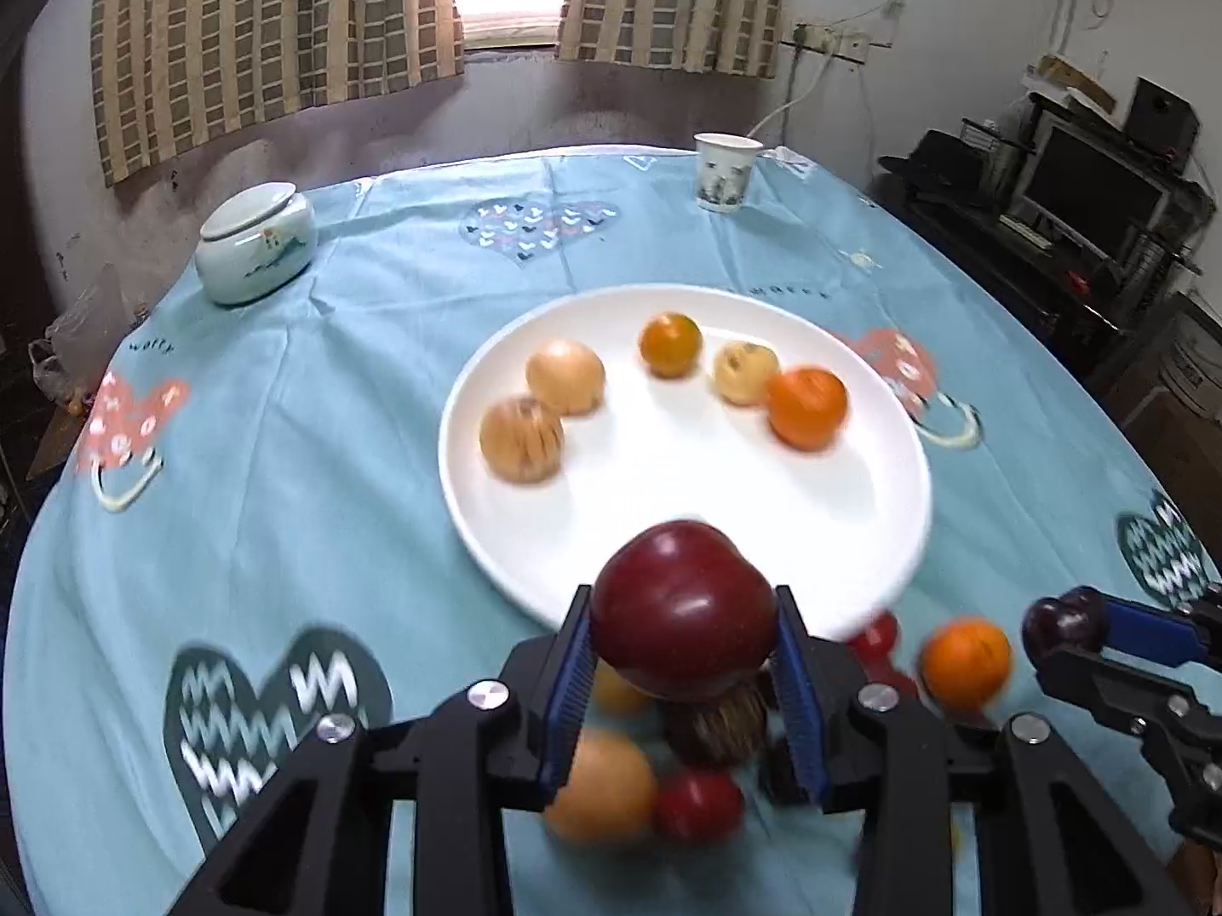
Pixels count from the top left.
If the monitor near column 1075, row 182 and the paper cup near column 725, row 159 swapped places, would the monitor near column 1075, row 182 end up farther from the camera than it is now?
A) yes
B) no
B
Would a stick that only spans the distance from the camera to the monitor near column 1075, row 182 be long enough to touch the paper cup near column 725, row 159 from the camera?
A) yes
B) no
A
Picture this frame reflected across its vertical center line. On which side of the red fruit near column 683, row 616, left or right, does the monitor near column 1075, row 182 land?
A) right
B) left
B
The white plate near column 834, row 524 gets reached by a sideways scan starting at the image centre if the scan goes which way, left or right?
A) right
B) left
A
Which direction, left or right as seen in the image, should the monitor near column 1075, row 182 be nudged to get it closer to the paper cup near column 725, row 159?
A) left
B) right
A
